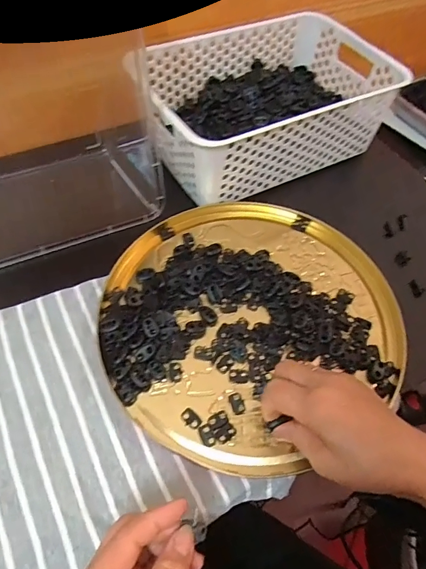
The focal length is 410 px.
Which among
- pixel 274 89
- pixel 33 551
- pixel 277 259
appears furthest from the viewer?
pixel 274 89

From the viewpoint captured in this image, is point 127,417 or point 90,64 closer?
point 127,417

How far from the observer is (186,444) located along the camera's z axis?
0.350 m

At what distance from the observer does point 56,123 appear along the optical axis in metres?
0.554

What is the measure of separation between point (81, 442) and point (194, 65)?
48.4 centimetres

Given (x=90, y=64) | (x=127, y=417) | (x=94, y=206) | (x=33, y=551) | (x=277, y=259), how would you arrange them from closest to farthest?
(x=33, y=551), (x=127, y=417), (x=277, y=259), (x=90, y=64), (x=94, y=206)

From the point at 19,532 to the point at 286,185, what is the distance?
1.713ft

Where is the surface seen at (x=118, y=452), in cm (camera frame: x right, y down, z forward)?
(-7.9, 14.0, 34.6)

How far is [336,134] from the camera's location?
51.5 centimetres

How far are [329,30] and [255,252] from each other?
36.5cm

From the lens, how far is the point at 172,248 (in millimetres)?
469

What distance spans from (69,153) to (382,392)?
0.515 metres

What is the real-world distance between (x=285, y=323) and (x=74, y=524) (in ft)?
0.816

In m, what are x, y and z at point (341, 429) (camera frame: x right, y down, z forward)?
(0.090, 0.102, 0.291)

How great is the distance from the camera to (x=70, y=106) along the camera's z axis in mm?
543

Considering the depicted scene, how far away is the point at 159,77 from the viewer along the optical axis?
0.544 metres

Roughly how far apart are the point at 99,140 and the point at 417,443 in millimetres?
504

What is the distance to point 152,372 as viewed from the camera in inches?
15.08

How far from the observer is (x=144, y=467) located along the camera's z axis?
0.340m

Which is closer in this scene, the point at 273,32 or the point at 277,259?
the point at 277,259

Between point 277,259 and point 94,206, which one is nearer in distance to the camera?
point 277,259

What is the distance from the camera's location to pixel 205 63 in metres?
0.566

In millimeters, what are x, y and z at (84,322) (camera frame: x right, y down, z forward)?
(-128, 38, 415)
